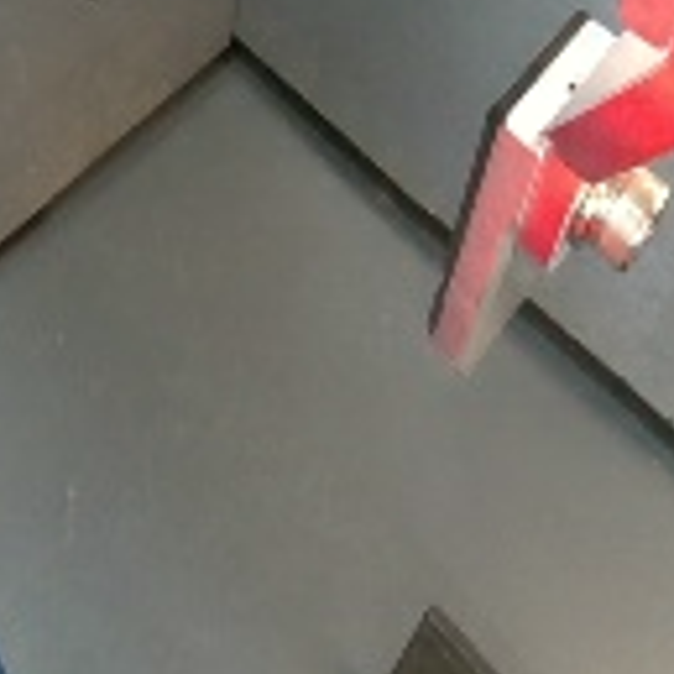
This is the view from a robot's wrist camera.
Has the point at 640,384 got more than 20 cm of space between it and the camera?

Yes

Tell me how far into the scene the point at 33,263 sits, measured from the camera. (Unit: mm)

Approximately 338 mm

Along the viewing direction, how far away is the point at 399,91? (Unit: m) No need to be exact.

Approximately 0.37 m

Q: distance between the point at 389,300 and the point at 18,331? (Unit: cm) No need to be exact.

Approximately 16 cm

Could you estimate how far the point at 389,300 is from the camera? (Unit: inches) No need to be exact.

Approximately 14 in

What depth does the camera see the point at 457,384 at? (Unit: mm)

Approximately 340 mm

